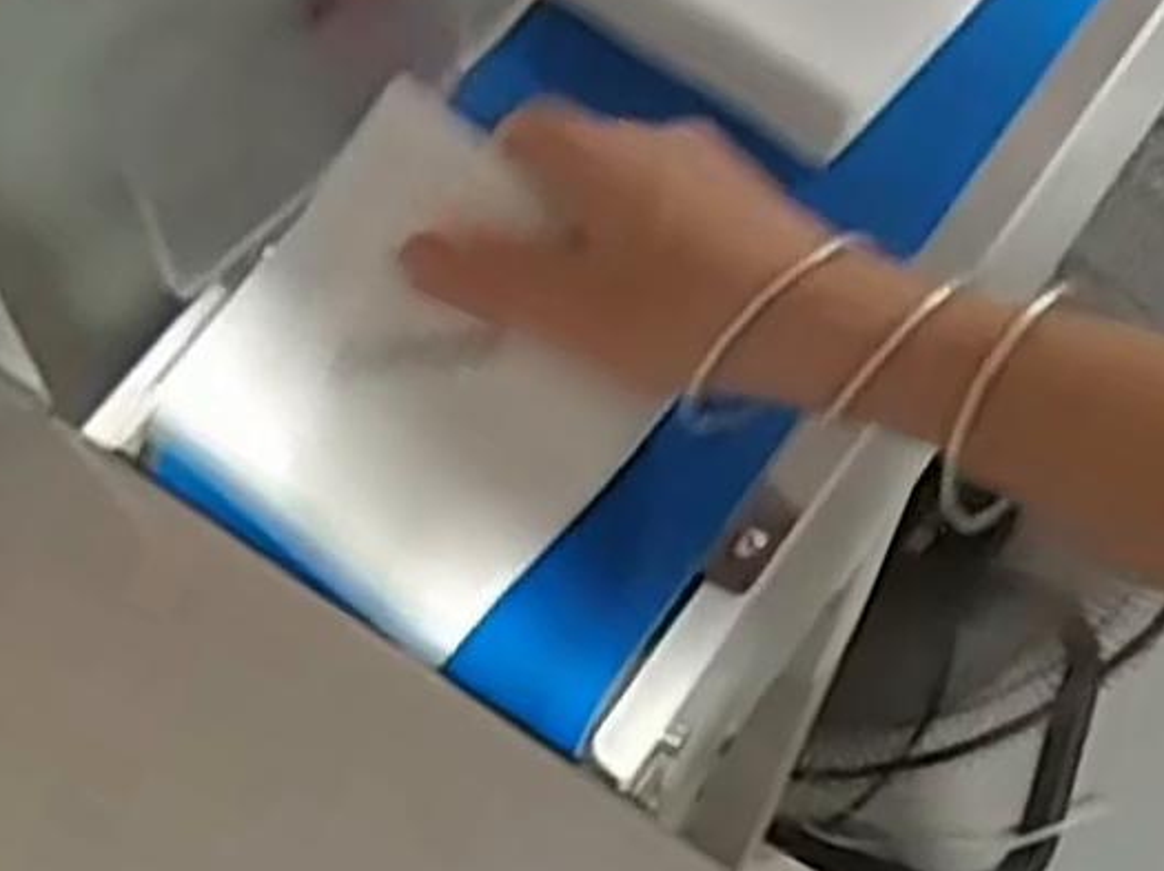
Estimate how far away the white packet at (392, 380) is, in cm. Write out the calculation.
Opposite edges: (482, 133), (201, 482)
Real span ≈ 12.6 cm
Apparent span = √((482 − 201)² + (482 − 133)²) = 448 px
Focal length ≈ 1760 px
Distance from the camera = focal length × real span ÷ apparent span = 1760 × 12.6 ÷ 448 = 49.5 cm
